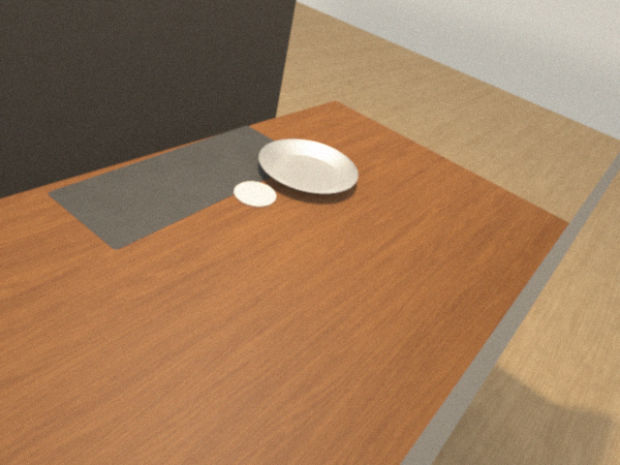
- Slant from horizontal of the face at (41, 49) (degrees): 90
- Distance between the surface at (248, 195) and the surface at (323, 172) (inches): 9
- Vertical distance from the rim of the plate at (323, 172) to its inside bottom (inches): 1
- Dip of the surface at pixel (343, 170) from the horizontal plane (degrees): 26
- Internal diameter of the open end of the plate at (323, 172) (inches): 10
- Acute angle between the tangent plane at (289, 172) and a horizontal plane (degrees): 0
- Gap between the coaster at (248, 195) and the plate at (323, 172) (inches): 1
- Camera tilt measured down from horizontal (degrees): 37
